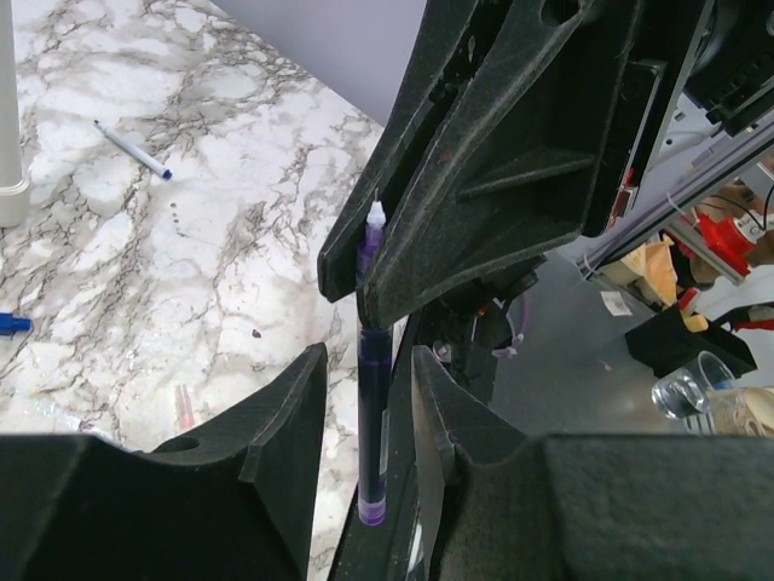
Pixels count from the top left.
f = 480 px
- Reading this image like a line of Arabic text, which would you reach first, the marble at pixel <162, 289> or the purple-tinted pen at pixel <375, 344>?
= the purple-tinted pen
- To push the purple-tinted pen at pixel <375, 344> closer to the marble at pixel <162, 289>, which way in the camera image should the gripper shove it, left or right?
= left
